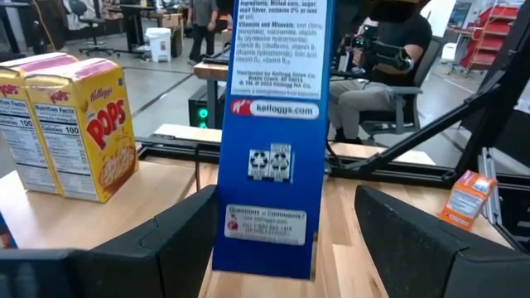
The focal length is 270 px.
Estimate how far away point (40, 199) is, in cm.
26.2
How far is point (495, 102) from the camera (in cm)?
50.7
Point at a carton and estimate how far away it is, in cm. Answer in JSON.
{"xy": [76, 91], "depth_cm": 21.6}
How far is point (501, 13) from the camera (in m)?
4.221
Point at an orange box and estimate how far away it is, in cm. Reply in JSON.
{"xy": [472, 189], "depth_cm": 38.8}
